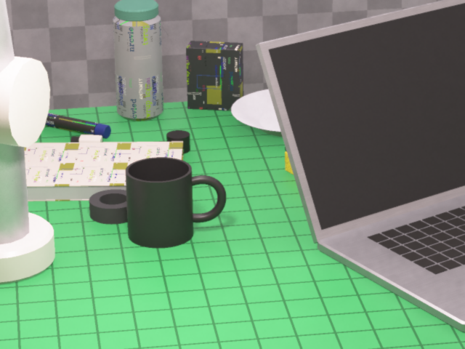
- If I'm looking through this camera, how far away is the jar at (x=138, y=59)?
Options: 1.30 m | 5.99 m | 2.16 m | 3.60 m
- 2.16 m
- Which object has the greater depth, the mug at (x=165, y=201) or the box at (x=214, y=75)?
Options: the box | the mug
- the box
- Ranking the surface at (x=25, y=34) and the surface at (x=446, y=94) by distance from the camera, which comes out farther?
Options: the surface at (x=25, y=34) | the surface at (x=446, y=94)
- the surface at (x=25, y=34)
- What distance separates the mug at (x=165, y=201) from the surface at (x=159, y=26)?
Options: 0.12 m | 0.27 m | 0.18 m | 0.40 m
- 0.40 m
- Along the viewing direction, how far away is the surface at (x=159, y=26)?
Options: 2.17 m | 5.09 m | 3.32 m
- 2.17 m
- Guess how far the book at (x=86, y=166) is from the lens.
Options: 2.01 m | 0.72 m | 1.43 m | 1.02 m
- 2.01 m
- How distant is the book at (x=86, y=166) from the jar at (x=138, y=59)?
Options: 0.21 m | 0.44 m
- 0.21 m
